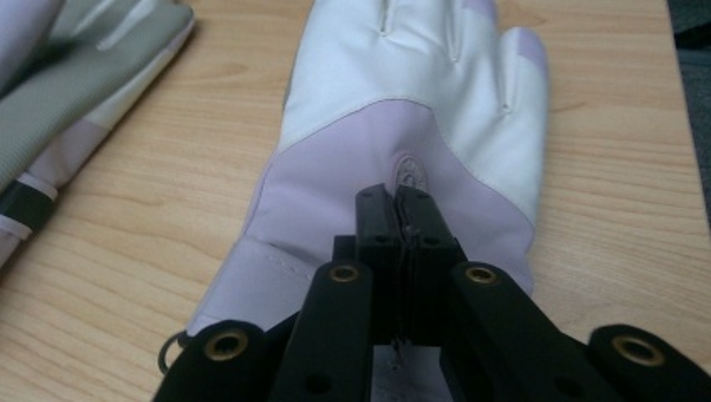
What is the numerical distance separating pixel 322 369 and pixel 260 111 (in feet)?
0.559

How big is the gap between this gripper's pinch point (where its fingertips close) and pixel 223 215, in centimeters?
8.7

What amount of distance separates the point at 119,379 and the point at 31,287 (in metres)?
0.067

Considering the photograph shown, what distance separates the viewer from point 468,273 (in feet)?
0.234

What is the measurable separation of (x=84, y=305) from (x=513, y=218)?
0.173 m

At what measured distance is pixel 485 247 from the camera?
0.364 ft

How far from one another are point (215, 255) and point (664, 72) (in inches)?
9.05

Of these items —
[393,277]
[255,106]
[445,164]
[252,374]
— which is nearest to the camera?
[252,374]

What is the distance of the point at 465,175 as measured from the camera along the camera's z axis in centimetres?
10.7

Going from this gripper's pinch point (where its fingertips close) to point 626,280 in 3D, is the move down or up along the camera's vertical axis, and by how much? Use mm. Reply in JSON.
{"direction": "down", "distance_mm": 23}

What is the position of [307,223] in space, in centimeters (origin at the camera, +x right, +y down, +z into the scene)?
(-1.3, 0.7, 10.4)

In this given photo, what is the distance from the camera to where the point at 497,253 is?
4.45 inches

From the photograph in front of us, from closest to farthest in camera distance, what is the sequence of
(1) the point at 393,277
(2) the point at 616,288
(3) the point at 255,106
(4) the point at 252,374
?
(4) the point at 252,374 → (1) the point at 393,277 → (2) the point at 616,288 → (3) the point at 255,106

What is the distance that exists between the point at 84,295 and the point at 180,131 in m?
0.091

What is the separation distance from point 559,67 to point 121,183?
231mm

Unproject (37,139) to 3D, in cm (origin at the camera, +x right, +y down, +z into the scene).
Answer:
(-14.6, -2.8, 16.6)

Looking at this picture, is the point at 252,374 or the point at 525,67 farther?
the point at 525,67

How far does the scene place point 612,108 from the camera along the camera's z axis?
0.559 feet

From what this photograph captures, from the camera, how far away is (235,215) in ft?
0.544

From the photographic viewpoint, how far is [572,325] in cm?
12.6

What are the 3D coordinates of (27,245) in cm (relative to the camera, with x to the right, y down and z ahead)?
(-15.5, 2.1, 17.1)

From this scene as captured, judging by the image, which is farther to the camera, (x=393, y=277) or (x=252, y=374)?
(x=393, y=277)

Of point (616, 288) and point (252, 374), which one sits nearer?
point (252, 374)

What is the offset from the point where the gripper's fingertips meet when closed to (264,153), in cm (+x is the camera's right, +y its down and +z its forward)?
(-5.4, -3.0, 6.9)

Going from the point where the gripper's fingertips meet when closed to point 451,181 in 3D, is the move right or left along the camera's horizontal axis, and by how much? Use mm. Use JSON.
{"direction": "right", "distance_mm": 19}

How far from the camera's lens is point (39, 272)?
0.163 m

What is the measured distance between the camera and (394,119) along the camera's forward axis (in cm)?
9.8
